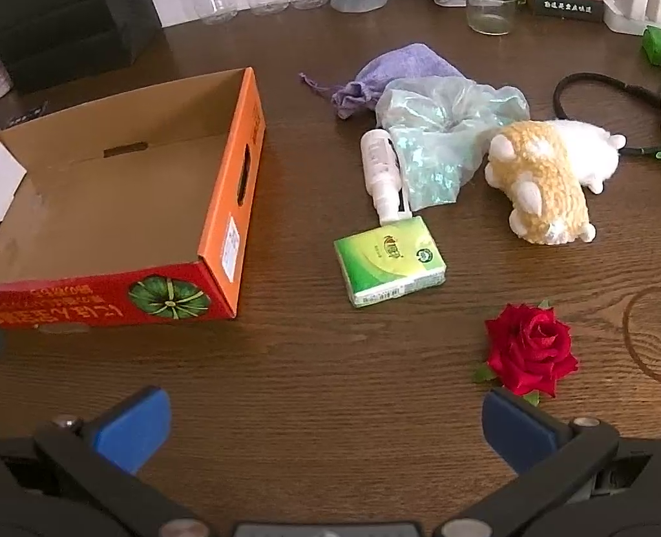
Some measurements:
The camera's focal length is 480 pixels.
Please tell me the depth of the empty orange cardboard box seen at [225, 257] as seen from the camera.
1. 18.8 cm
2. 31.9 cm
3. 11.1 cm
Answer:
2
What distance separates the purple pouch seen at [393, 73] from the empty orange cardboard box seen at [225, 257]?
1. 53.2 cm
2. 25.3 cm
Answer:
2
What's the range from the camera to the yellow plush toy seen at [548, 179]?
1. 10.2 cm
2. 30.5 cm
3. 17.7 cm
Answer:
2
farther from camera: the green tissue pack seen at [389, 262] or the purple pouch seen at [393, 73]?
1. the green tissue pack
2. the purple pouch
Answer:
2
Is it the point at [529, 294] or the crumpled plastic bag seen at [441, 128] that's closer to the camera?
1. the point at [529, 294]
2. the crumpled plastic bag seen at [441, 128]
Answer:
1
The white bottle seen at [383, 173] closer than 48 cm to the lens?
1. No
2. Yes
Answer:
2
